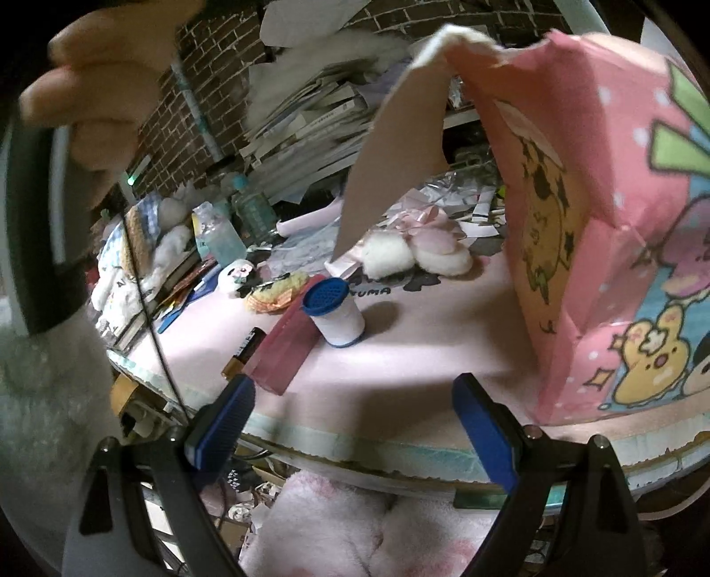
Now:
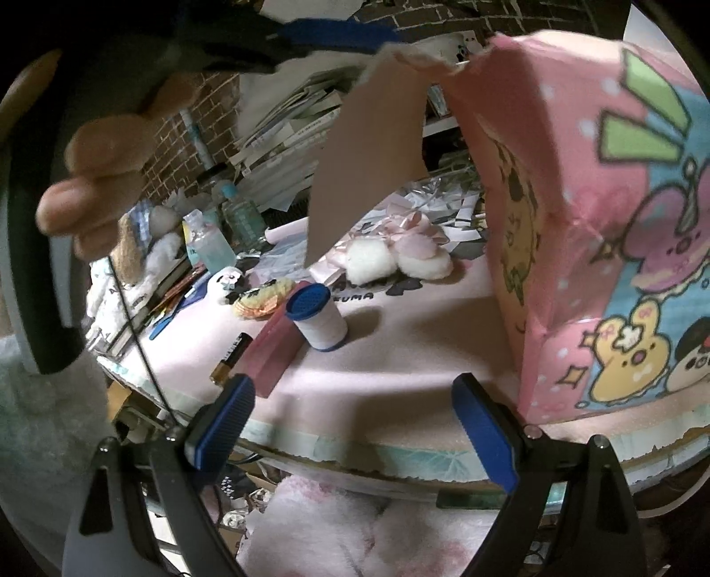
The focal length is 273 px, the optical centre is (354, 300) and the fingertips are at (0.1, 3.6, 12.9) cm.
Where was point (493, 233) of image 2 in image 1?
[512, 230]
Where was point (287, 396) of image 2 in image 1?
[301, 393]
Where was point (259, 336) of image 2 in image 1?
[273, 331]
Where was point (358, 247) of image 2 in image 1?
[376, 241]
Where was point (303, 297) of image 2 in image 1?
[320, 291]
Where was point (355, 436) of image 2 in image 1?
[368, 434]
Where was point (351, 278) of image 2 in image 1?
[368, 273]
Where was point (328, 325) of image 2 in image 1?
[345, 320]
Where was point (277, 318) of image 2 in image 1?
[291, 313]
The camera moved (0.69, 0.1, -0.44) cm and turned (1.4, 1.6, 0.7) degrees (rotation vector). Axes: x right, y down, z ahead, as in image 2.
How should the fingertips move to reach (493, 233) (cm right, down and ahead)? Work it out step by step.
Match in image 1: (512, 230)
Lens distortion: too large to triangulate
Depth by eye ≈ 16.5 cm
Right of the camera ≈ 9.5 cm
Down from the camera ≈ -4.6 cm
Offset = (right, down, depth) - fingertips = (9.5, -4.6, 16.5) - (0.1, 3.6, 12.9) = (9.4, -8.2, 3.6) cm
Is that point where the fingertips would close? no
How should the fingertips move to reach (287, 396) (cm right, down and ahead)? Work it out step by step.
Match in image 1: (301, 393)
Lens distortion: small
Corrected for the turn = (301, 393) rotated by (-1.4, -1.6, -0.7) degrees = (294, 402)
Parallax in x = 294 - 287 = 7 px, too small to triangulate
Depth by eye ≈ 15.9 cm
Right of the camera ≈ -4.2 cm
Down from the camera ≈ 6.0 cm
Offset = (right, down, depth) - fingertips = (-4.2, 6.0, 15.9) - (0.1, 3.6, 12.9) = (-4.3, 2.4, 3.0) cm
Is that point where the fingertips would close? no
